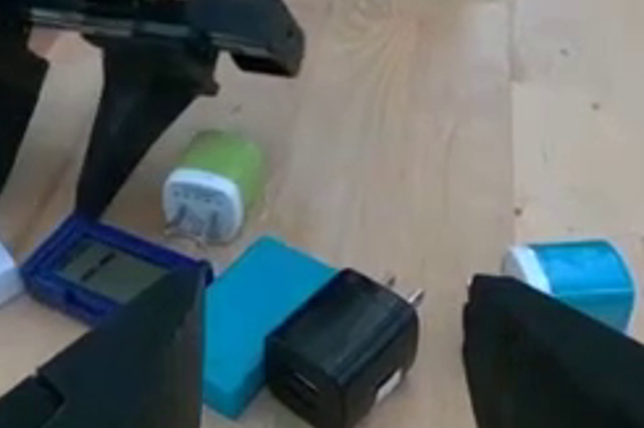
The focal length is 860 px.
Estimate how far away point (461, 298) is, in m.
0.303
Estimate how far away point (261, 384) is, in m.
0.276
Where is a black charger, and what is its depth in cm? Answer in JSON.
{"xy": [345, 345], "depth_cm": 25.2}
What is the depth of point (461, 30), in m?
0.444
